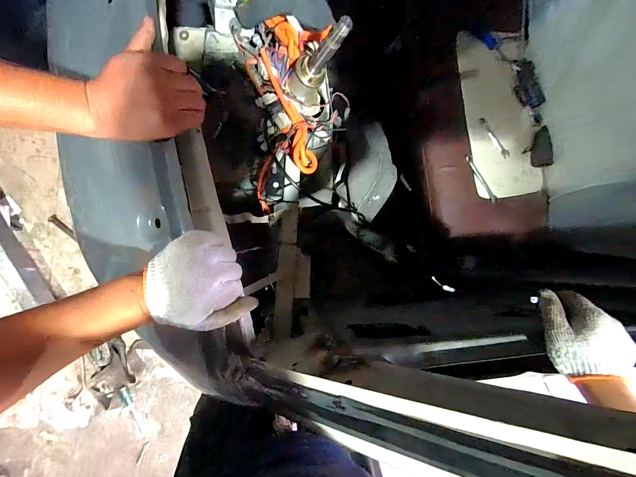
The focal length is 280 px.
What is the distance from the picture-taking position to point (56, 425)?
126.7cm

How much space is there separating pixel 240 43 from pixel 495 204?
2.654 ft

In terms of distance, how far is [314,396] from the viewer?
0.245 metres

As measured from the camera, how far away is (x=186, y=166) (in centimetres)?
35.5

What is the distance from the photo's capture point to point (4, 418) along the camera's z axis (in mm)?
1227

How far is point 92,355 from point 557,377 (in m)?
1.595

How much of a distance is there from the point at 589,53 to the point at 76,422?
2.278 m

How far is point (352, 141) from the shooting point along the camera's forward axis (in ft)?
2.763

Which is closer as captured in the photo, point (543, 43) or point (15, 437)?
point (543, 43)

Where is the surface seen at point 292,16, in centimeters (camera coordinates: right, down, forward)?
(-5.1, -43.6, 55.5)

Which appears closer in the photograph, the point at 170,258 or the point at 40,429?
the point at 170,258

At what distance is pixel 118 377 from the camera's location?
126.1 cm

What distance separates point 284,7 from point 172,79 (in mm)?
375

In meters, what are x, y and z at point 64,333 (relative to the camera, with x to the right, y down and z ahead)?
(-0.241, 0.090, 0.268)

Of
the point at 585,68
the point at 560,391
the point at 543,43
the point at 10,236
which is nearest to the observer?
the point at 560,391

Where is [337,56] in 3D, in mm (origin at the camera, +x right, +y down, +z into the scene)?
(75, -688, 1068)

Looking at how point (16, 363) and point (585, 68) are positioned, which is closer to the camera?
point (16, 363)

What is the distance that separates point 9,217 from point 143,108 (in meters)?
1.356

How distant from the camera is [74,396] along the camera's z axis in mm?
1252

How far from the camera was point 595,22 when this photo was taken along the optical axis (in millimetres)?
703

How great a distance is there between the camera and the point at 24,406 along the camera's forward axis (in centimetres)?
125.4

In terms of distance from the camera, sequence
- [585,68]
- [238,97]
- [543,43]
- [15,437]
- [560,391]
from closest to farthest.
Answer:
[560,391]
[238,97]
[585,68]
[543,43]
[15,437]

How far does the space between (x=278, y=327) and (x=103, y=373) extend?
125.7 cm
